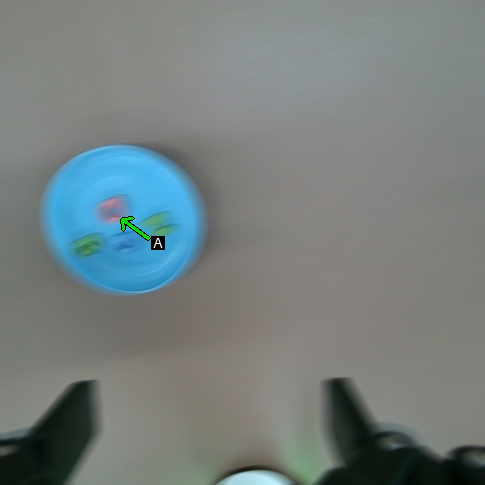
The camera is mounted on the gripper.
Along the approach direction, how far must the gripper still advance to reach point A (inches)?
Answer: 14.3
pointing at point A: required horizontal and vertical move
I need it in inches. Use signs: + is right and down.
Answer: -5.4, -2.0
